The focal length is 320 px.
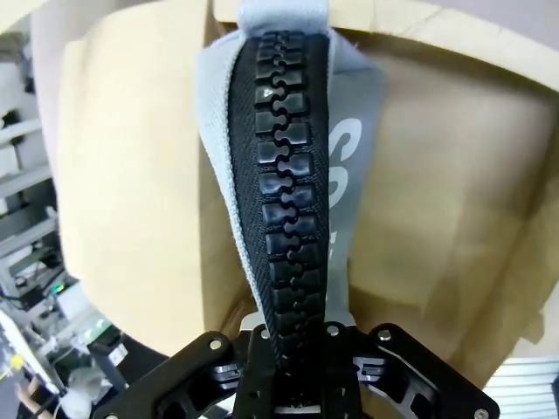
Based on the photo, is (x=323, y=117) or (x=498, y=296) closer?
(x=323, y=117)

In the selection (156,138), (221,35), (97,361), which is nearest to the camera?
(221,35)

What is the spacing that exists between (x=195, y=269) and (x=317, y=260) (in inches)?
4.36

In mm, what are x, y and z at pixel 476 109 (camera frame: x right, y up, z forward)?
(120, 65, 161)

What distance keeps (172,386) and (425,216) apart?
18.2 centimetres

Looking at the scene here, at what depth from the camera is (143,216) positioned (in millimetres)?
174

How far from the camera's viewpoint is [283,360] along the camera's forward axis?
0.09 m

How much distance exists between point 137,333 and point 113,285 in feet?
0.15

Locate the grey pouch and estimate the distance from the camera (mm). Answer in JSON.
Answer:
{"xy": [281, 175], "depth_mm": 75}

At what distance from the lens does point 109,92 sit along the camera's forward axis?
5.93 inches

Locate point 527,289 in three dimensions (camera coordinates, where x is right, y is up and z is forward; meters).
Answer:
(0.139, -0.041, 0.136)

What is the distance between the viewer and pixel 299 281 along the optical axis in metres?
0.08

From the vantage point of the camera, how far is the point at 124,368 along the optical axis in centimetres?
150.3

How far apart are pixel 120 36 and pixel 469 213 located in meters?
0.24

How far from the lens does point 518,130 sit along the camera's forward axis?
15.4 centimetres

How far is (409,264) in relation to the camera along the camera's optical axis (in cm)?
21.6

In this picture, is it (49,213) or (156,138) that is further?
(49,213)

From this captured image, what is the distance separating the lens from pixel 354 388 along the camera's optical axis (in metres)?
0.08
